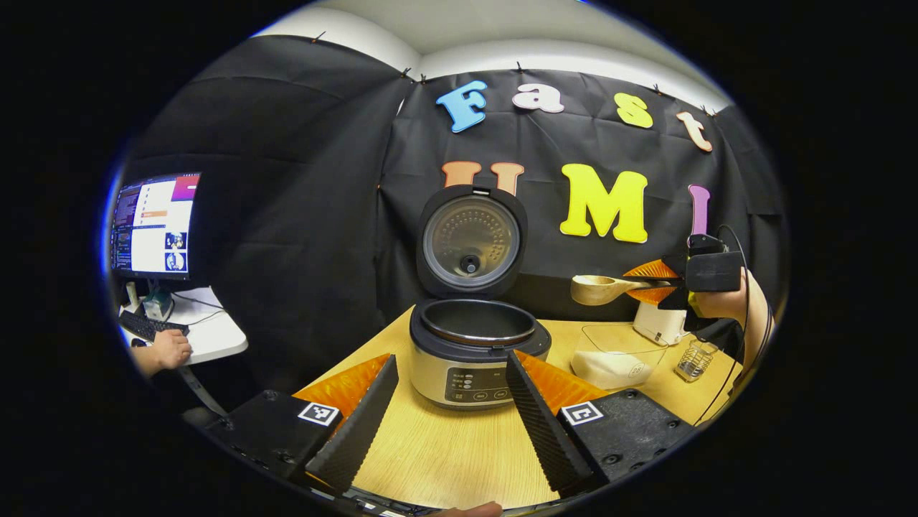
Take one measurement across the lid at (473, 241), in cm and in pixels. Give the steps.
Physical size: about 20.0 cm
Edges: (419, 241), (524, 241)
Apparent size = 524 - 419 = 105 px
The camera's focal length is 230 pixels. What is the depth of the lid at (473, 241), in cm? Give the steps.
Depth = focal length * physical size / apparent size = 230 * 20.0 / 105 = 43.8 cm
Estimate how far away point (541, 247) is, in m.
0.705
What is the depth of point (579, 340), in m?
0.537
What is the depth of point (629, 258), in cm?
60.1
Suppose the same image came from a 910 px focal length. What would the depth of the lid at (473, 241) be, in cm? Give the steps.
Depth = focal length * physical size / apparent size = 910 * 20.0 / 105 = 173.3 cm
